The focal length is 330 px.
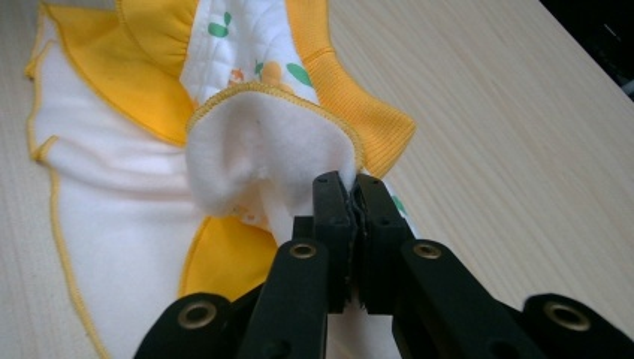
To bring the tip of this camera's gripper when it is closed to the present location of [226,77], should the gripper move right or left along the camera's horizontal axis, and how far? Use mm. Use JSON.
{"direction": "left", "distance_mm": 44}

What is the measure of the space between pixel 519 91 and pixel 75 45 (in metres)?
0.349

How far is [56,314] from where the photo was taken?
14.0 centimetres

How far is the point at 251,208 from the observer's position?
134mm

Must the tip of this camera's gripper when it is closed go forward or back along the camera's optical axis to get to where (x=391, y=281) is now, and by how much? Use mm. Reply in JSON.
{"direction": "back", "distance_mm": 38}

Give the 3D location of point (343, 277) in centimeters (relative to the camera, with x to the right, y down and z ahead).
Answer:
(0.6, 2.3, 7.7)

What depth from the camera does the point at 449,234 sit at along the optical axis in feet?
0.697

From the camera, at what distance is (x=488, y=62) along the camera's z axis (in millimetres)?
305

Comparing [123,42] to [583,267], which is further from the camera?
[583,267]

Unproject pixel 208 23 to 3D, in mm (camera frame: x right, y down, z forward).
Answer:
(-44, -64, 133)

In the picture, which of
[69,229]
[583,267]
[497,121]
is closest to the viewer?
[69,229]

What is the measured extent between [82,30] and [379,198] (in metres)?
0.214

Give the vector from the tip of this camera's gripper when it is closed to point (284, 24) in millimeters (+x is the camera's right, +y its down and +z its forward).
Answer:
(-21, -66, 11)

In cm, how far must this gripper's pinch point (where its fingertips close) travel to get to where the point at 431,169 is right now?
14.0

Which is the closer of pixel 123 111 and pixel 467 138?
pixel 123 111

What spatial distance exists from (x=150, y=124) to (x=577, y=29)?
223.3cm

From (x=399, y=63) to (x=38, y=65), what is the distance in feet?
0.805

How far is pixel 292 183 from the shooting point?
99mm

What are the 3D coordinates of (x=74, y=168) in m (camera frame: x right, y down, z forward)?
(-0.124, -0.006, 0.165)

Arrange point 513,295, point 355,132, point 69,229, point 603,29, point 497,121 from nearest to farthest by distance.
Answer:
point 355,132 → point 69,229 → point 513,295 → point 497,121 → point 603,29

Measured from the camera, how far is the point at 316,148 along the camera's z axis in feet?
0.313

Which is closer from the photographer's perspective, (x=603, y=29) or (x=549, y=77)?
(x=549, y=77)

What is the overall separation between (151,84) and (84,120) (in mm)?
41

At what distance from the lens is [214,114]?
9.4 centimetres

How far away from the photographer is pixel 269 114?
0.306 feet

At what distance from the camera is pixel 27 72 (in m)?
0.180
